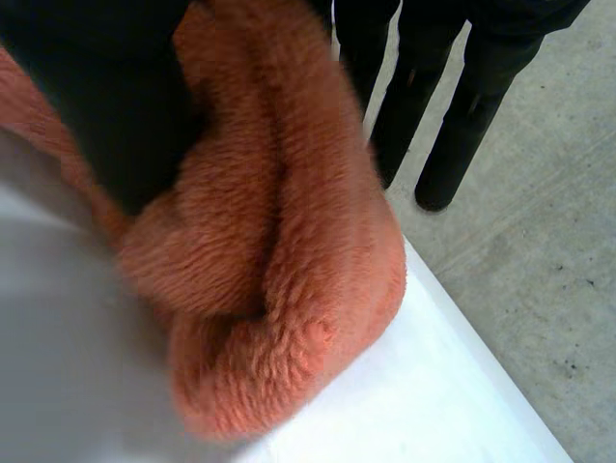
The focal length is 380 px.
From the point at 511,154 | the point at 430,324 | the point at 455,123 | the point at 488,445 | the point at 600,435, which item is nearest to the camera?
the point at 455,123

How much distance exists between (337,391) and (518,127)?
597 millimetres

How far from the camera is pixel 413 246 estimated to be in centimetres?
66.8

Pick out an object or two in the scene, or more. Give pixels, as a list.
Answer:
- orange cloth (288, 279)

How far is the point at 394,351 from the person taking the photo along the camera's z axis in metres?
0.258

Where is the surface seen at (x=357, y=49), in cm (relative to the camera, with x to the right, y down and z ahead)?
(1.6, -6.0, 12.4)

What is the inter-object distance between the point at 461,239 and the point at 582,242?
16.5 centimetres

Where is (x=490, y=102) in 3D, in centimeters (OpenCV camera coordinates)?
(5.4, -3.8, 11.1)

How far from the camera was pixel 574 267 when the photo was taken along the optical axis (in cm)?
53.9

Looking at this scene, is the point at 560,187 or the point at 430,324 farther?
the point at 560,187

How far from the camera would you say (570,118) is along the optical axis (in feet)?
1.886

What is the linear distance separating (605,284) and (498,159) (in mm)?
236

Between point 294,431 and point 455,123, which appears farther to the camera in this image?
point 294,431

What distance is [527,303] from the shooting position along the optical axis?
562mm

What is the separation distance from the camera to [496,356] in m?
0.571

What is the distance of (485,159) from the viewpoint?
0.630 meters

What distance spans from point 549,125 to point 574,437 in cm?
44.7

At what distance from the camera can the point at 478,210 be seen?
2.043ft
